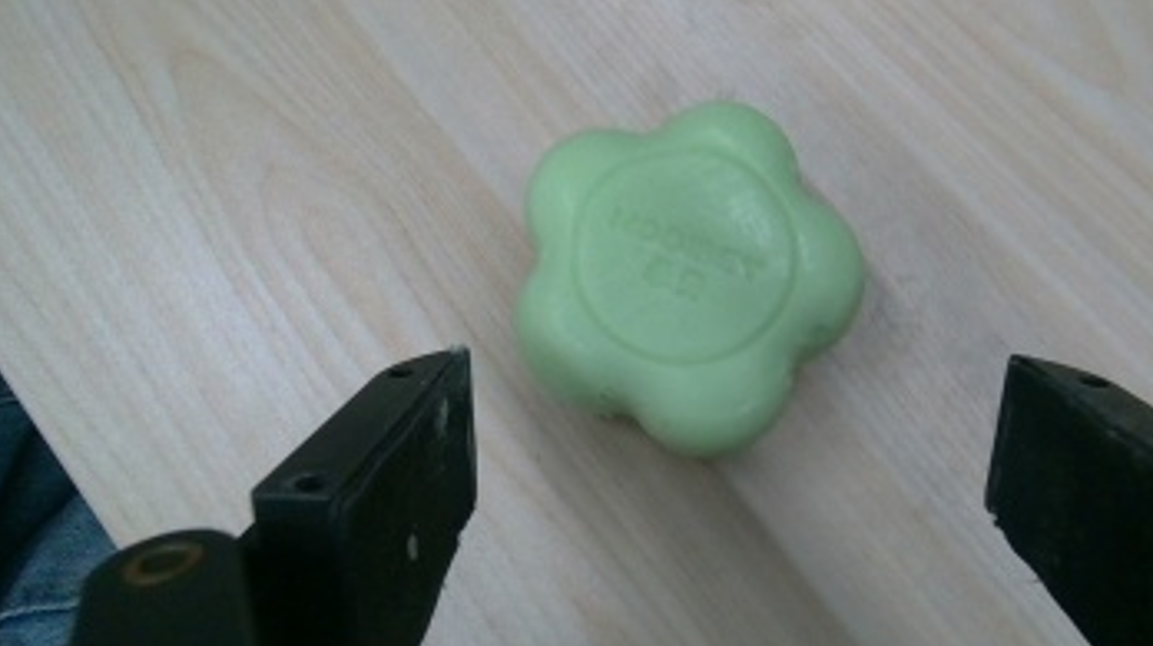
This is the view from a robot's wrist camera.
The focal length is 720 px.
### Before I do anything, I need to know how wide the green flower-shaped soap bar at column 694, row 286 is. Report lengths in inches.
I'd say 2.4 in.

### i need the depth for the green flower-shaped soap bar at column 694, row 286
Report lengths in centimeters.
Close to 12.3 cm.

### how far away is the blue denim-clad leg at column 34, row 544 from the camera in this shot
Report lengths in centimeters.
It's 26.1 cm away.

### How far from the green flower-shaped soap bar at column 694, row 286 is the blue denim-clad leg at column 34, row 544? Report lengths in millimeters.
Close to 284 mm.

